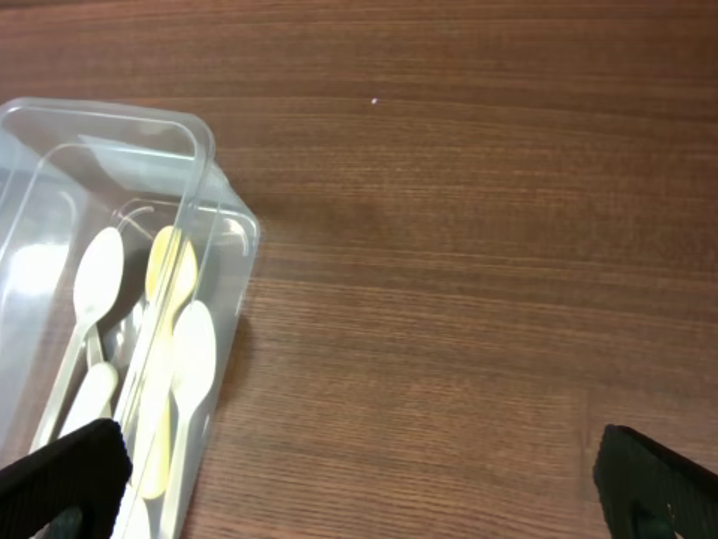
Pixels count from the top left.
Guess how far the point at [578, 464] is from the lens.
9.7 inches
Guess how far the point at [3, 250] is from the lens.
10.8 inches
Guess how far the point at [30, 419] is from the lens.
11.9 inches
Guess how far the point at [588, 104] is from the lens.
12.0 inches
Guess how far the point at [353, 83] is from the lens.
13.3 inches
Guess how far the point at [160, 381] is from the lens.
11.1 inches
